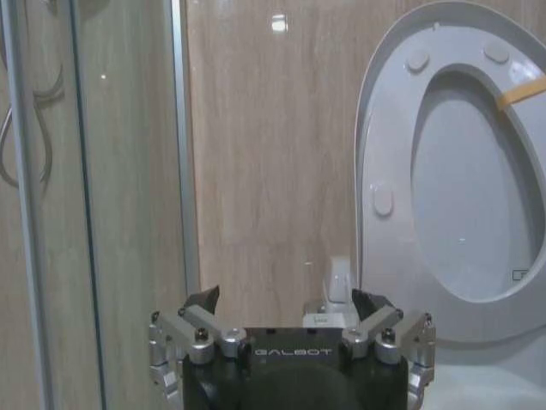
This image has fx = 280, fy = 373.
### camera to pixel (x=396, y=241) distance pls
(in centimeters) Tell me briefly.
The depth is 44.9 cm.

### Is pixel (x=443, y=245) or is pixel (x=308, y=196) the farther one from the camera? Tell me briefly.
Pixel (x=308, y=196), by depth.

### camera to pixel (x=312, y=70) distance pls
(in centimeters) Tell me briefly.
About 78.0 cm.

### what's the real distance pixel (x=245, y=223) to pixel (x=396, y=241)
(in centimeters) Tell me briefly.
Straight line: 45.1 cm.

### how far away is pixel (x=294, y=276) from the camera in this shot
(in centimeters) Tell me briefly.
Close to 78.8 cm.

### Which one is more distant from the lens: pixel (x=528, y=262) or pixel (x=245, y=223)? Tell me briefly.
Pixel (x=245, y=223).

